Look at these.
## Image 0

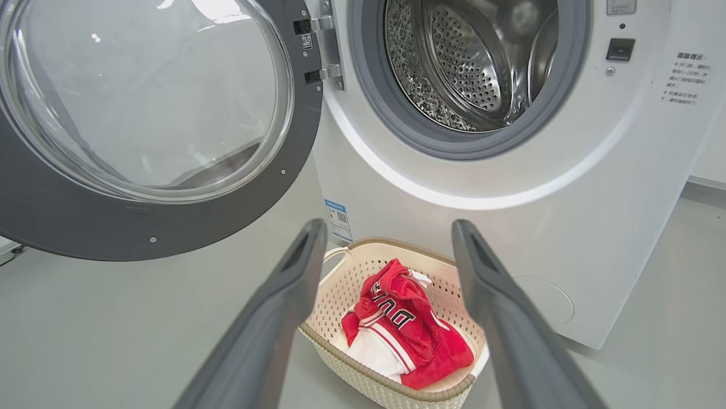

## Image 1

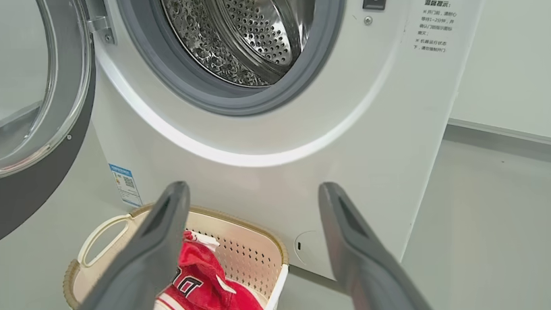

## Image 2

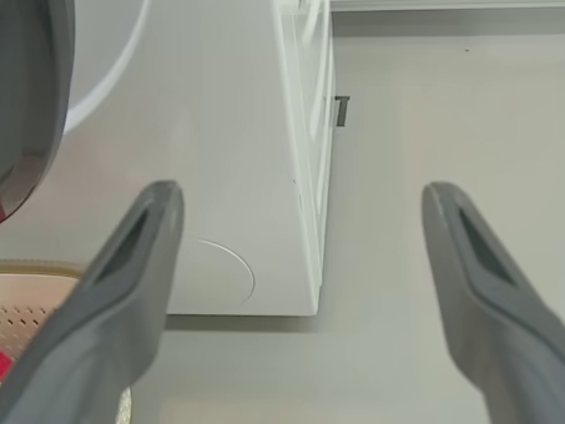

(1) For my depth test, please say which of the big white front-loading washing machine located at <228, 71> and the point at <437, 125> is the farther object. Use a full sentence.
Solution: As for the big white front-loading washing machine located at <228, 71> and the point at <437, 125>, the farther away is the point at <437, 125>.
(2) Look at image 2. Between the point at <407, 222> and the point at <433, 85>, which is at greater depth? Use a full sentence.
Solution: Depth comparison of the point at <407, 222> and the point at <433, 85>: the farther is the point at <433, 85>.
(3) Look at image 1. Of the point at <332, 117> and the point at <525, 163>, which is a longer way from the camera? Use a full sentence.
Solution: Of the point at <332, 117> and the point at <525, 163>, the one sitting further away is the point at <525, 163>.
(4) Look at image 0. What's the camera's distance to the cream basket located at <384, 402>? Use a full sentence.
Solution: The camera is separated from the cream basket located at <384, 402> by 43.6 centimetres.
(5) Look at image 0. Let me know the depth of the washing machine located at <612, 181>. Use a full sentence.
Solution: The washing machine located at <612, 181> appears at a camera distance of 34.5 centimetres.
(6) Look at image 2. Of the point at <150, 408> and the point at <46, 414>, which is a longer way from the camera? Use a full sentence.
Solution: Between the point at <150, 408> and the point at <46, 414>, the greater distance from the camera belongs to the point at <150, 408>.
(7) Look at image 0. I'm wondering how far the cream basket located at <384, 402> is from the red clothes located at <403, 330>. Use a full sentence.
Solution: The cream basket located at <384, 402> lies at a distance from the red clothes located at <403, 330> of about 9.9 centimetres.
